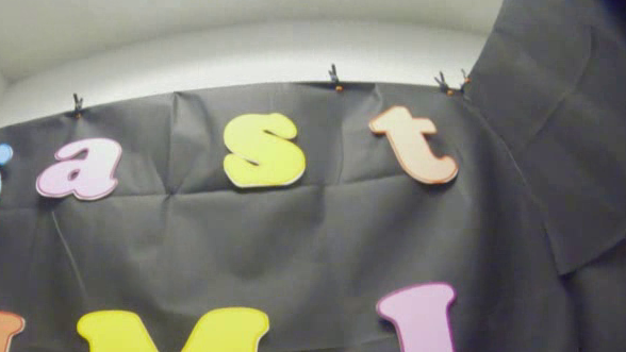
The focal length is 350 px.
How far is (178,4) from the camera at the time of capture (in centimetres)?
165.9

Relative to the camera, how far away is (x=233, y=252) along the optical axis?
60.5 centimetres

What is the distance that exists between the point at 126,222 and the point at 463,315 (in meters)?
0.713

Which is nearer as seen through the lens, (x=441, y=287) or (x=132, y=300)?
(x=132, y=300)

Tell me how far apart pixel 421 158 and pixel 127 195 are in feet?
2.275

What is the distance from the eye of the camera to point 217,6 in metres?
1.744

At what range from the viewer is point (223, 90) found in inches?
37.36

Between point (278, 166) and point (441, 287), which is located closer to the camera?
point (441, 287)

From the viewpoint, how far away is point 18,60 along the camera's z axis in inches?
58.08

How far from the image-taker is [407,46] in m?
1.800

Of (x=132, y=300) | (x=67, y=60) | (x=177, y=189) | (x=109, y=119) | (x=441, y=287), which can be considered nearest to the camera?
(x=132, y=300)

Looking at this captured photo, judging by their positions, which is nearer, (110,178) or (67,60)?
(110,178)

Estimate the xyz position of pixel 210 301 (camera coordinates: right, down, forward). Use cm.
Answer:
(-17.1, 24.7, 52.9)

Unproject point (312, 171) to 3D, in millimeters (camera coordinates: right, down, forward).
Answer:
(-1, -11, 769)

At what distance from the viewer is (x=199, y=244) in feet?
1.988

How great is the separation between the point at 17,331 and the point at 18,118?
1357 millimetres

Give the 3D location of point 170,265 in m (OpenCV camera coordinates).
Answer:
(-0.259, 0.186, 0.562)

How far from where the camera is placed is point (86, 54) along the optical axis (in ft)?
5.540

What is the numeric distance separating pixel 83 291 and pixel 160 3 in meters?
1.848

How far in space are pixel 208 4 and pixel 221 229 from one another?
5.614 feet

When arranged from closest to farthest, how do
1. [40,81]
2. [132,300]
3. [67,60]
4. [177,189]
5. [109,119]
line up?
1. [132,300]
2. [177,189]
3. [109,119]
4. [40,81]
5. [67,60]

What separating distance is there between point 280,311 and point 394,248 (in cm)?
26.5

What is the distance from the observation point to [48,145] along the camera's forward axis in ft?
2.514
